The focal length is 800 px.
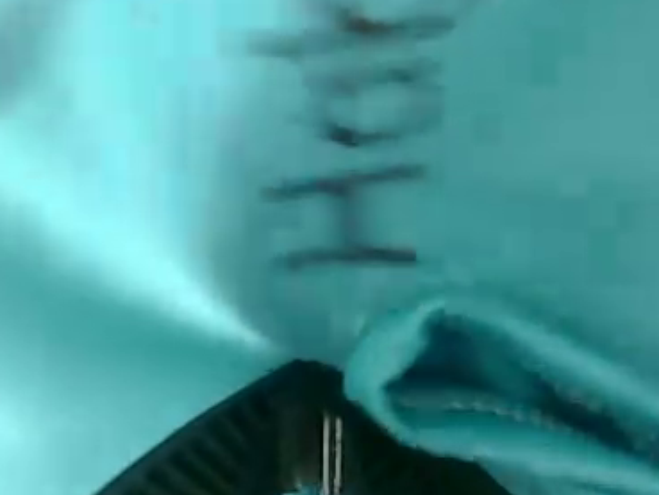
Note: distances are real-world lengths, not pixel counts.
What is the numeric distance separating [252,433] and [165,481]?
0.01 metres

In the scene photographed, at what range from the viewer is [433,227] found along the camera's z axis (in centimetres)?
11.9

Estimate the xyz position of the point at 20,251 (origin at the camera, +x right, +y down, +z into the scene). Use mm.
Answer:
(-46, 1, 123)

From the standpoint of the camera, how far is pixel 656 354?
0.12 m

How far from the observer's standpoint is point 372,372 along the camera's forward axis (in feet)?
0.39

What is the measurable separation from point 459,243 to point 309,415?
1.32 inches

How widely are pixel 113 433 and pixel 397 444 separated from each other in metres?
0.05

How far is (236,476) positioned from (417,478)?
0.90 inches

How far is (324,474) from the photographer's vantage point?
11.9 cm

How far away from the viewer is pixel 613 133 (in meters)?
0.11

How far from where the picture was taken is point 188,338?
0.13 metres

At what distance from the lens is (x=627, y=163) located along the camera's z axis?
111 mm

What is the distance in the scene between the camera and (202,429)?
4.35 inches

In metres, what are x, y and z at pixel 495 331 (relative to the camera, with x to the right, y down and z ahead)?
(0.025, 0.012, 0.118)

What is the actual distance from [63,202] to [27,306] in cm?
1.9

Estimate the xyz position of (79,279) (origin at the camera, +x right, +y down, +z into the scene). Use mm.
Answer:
(-38, 5, 125)

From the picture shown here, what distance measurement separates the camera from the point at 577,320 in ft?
0.40
